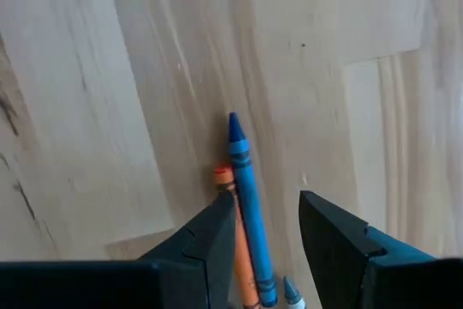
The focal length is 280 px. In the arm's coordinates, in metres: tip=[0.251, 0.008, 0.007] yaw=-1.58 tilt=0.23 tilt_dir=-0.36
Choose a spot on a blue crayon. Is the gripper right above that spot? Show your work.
Blue crayon: at (247, 210)
Where the gripper would land: (264, 188)
Gap right in the image ≈ -0.009 m
Gap up in the image ≈ -0.007 m
Image right, in the arm's axes = (cos(yaw), sin(yaw)) = (cos(-1.58), sin(-1.58)) = (-0.009, -1.000)
Image up, in the arm's axes = (-sin(yaw), cos(yaw)) = (1.000, -0.009)
Move = gap right * image right + gap up * image up = -0.009 * (-0.009, -1.000) + (-0.007) * (1.000, -0.009) = (-0.007, 0.009) m
Goal = tip + move = (0.251, 0.008) + (-0.007, 0.009) = (0.244, 0.017) m
Distance to move = sqrt((-0.007)^2 + 0.009^2) = 0.011 m
Lined up (within 0.02 m)? 0.011 < 0.02, so yes
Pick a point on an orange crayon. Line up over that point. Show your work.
Orange crayon: at (243, 267)
Where the gripper would land: (264, 188)
Gap right in the image ≈ -0.011 m
Gap up in the image ≈ -0.035 m
Image right, in the arm's axes = (cos(yaw), sin(yaw)) = (cos(-1.58), sin(-1.58)) = (-0.009, -1.000)
Image up, in the arm's axes = (-sin(yaw), cos(yaw)) = (1.000, -0.009)
Move = gap right * image right + gap up * image up = -0.011 * (-0.009, -1.000) + (-0.035) * (1.000, -0.009) = (-0.035, 0.011) m
Goal = tip + move = (0.251, 0.008) + (-0.035, 0.011) = (0.216, 0.019) m
Distance to move = sqrt((-0.035)^2 + 0.011^2) = 0.037 m
Lined up before the move (within 0.02 m)? 0.037 >= 0.02, so no
